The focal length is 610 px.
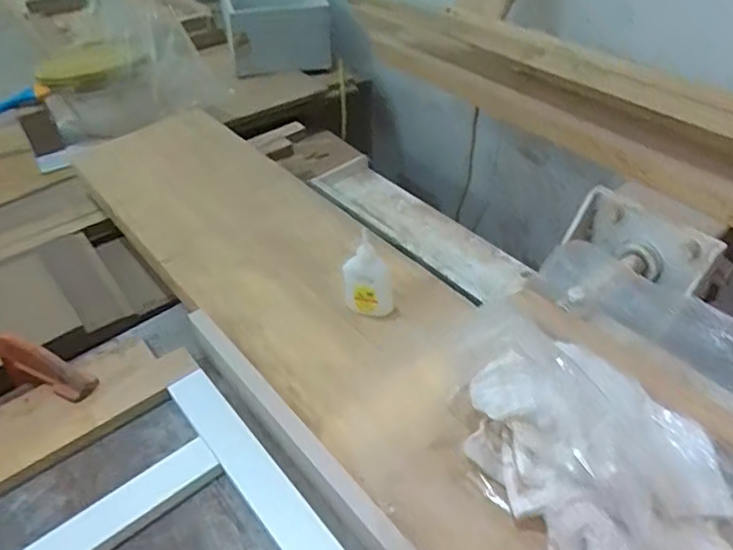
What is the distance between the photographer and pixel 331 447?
0.496 metres

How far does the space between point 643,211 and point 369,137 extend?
2.430 ft

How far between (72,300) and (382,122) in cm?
75.9

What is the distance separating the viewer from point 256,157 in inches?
39.37

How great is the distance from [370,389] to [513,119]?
641 millimetres

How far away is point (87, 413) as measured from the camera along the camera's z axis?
0.565 m

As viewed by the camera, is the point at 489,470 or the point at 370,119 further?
the point at 370,119

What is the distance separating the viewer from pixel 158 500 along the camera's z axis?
1.627ft

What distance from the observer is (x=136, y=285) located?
839mm

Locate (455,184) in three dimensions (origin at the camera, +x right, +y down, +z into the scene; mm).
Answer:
(171, -174, 1177)

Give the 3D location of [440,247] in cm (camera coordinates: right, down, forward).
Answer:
(8.2, -3.1, 68.0)

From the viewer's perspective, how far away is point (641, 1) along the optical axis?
78.7cm

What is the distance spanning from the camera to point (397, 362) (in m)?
0.530

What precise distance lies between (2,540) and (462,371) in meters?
0.400

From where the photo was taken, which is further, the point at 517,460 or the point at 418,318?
the point at 418,318

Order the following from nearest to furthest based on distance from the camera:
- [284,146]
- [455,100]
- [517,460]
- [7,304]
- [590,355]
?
1. [517,460]
2. [590,355]
3. [7,304]
4. [284,146]
5. [455,100]

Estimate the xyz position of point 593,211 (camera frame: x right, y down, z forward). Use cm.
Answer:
(25.5, -7.1, 68.6)

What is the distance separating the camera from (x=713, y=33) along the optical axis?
0.786 meters

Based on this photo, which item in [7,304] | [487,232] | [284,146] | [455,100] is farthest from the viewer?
[487,232]

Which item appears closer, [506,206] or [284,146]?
[284,146]

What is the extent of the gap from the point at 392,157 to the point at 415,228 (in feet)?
2.216

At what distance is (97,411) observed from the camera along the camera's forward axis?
56.5cm

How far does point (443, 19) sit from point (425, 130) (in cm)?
39.0
